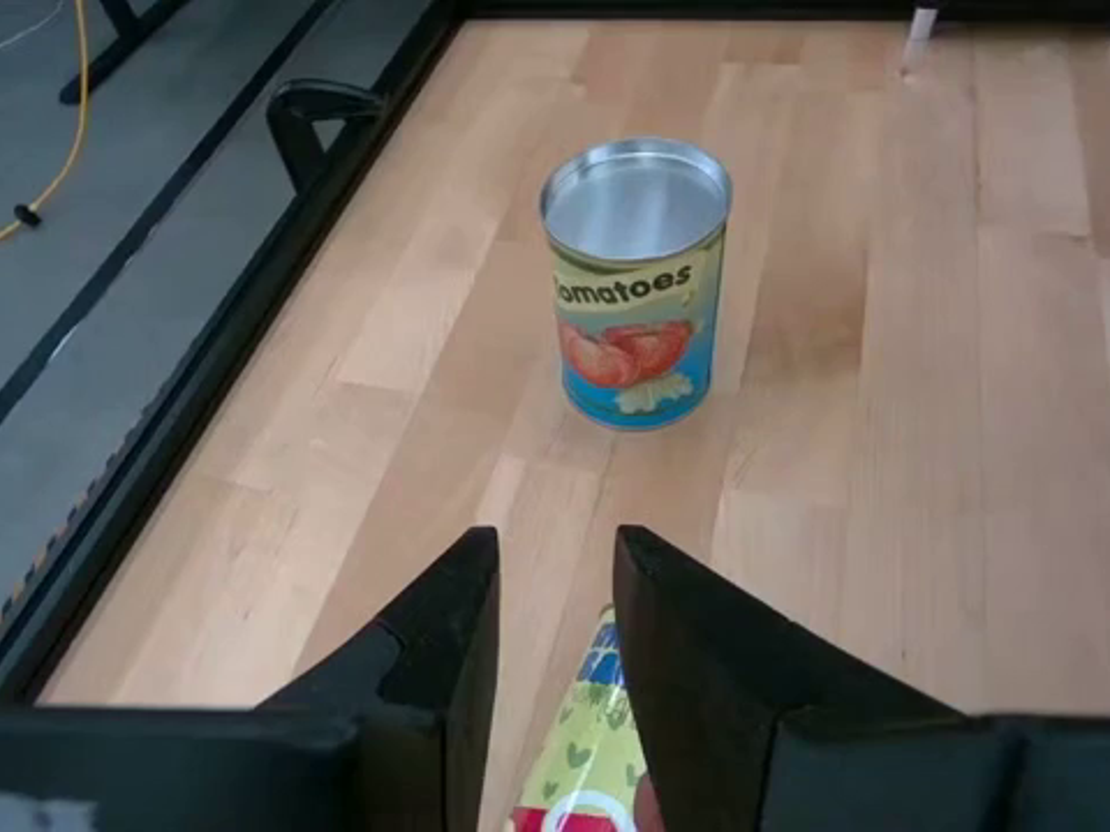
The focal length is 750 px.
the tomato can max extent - 12 centimeters
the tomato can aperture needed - 6 centimeters
